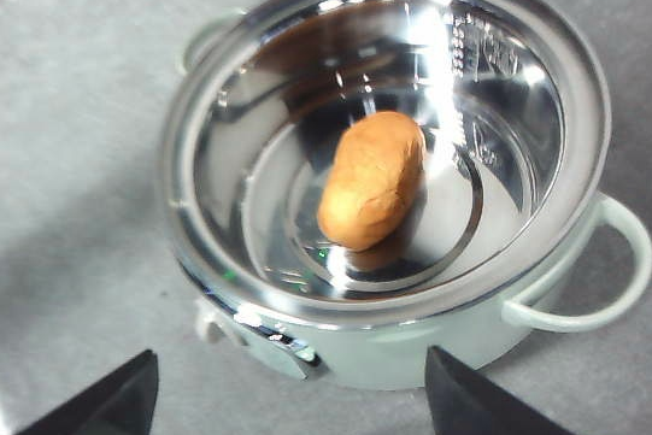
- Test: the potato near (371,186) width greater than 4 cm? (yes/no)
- yes
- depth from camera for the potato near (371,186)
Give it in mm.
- ~311 mm
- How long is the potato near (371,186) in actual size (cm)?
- ~8.6 cm
